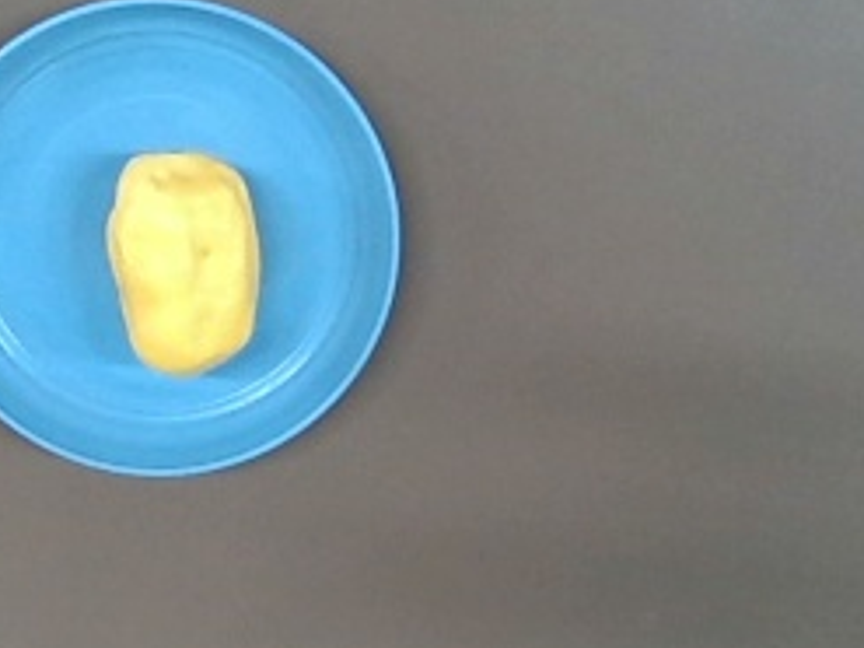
If I pad the canvas so the potato ends up centred, which side needs the extra padding, left or right?
Left
False or true: the plate located at [134, 75] is not smaller than the potato in real life?
True
Suppose a drawer is sized exactly for the plate located at [134, 75]. Could the potato go in it?
Yes
If you stood in front of the camera looking at it, would the potato be on your right?
Yes
If a hook dragged the plate located at [134, 75] horizontally until it reached the nearer side edge of the picture, would it move left or right?
Left
